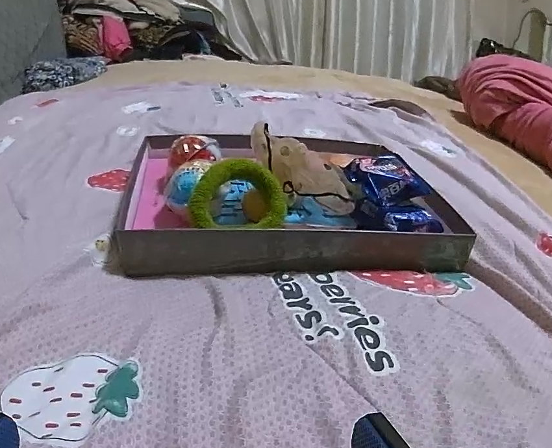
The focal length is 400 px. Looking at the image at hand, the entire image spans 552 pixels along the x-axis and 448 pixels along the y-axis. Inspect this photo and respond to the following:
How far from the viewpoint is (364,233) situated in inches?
12.00

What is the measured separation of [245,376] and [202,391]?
0.081 feet

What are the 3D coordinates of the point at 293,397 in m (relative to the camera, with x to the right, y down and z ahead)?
(0.011, 0.085, 0.188)

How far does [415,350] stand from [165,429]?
0.504 ft

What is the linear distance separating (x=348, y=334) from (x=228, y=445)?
4.18 inches

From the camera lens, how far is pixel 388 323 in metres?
0.249

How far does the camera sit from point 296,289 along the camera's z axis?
28.1 centimetres

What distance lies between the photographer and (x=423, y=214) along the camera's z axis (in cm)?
35.7

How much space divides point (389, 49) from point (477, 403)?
2.972 m

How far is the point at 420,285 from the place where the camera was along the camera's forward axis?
30.4 centimetres

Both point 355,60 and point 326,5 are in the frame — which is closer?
point 326,5

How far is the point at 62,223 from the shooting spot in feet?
1.033

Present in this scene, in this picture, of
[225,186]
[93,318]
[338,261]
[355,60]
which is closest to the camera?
[93,318]

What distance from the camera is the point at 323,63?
2646 millimetres

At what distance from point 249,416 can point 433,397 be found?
10.1 centimetres

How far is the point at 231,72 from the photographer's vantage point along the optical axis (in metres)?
1.272

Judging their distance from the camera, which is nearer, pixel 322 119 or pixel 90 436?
pixel 90 436

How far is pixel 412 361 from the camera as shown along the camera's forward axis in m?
0.217

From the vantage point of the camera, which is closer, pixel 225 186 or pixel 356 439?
pixel 356 439

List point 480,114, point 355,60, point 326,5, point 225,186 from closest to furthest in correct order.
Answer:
point 225,186 → point 480,114 → point 326,5 → point 355,60

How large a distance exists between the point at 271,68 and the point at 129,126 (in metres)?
1.024

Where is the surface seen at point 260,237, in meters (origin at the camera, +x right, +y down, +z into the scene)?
(-0.011, 0.010, 0.290)

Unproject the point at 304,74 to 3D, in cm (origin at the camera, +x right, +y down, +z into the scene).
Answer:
(12.0, -54.0, 138.2)
